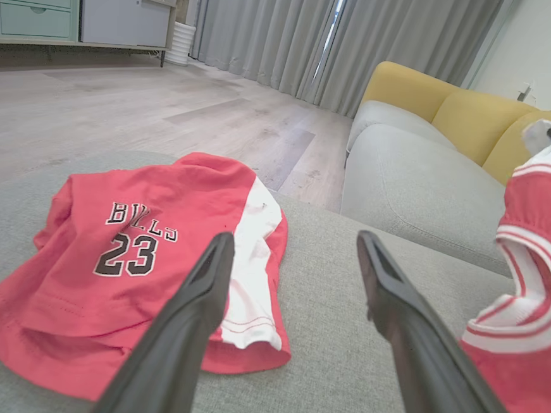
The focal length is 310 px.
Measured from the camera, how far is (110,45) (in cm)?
207.9

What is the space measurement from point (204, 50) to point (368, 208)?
359.3 cm

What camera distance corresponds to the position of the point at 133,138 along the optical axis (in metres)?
1.333

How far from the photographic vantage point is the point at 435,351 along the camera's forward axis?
6.0 cm

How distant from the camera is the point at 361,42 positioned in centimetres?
321.9

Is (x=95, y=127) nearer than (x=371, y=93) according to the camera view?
Yes

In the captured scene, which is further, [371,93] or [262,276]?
[371,93]

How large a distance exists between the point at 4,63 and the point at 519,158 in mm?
2522

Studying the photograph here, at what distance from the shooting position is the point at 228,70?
3653mm

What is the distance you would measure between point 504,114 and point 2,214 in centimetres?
187.2

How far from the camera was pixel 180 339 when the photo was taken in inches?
2.62

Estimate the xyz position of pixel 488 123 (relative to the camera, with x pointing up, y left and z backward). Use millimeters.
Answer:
(440, -1114, -1550)

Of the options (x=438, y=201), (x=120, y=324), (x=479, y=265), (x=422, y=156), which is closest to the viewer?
(x=120, y=324)

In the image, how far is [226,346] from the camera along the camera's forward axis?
182 mm

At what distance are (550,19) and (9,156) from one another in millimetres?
2997

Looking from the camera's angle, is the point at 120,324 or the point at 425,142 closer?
the point at 120,324

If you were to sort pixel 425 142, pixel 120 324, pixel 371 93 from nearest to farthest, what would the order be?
pixel 120 324
pixel 425 142
pixel 371 93

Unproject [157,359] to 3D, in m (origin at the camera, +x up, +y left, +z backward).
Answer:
(-0.030, 0.023, -0.061)

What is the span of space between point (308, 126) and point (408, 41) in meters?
1.639

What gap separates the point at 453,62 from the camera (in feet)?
10.129

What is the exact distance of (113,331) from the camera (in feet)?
0.560

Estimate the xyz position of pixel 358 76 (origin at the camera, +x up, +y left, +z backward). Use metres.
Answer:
(1.417, -0.906, -3.357)

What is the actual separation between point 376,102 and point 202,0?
2335mm
